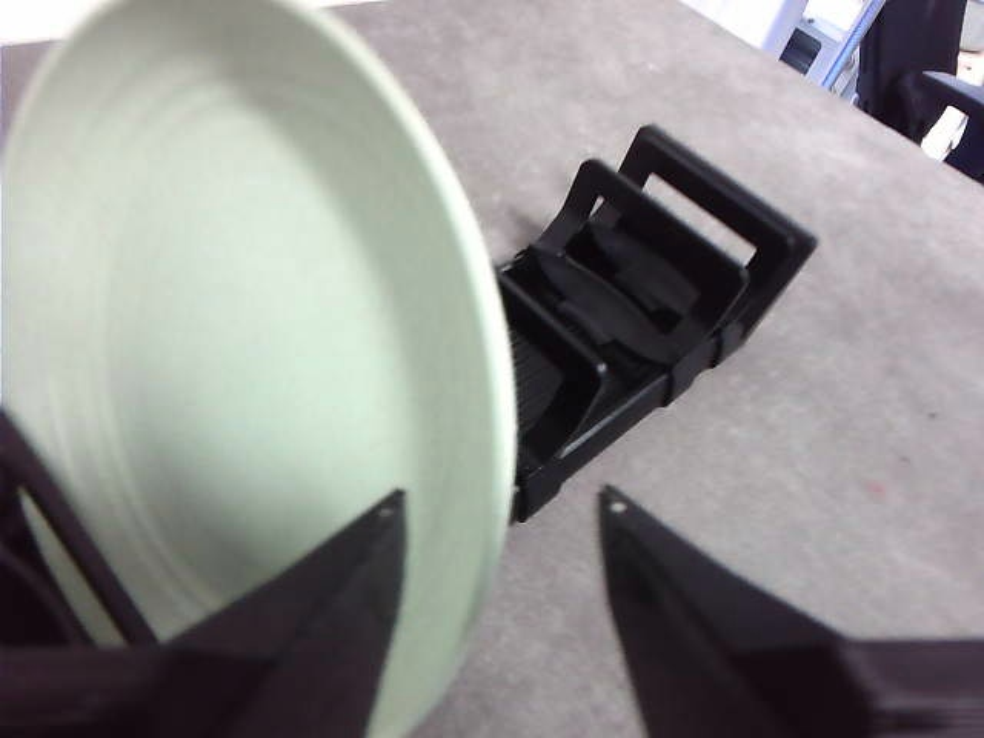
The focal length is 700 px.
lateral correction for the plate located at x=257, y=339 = left
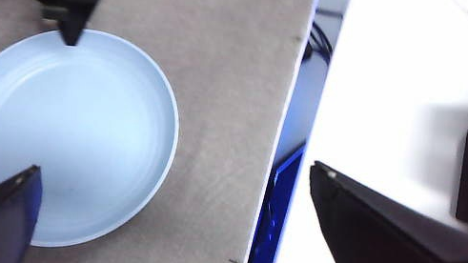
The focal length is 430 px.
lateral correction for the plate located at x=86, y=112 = left
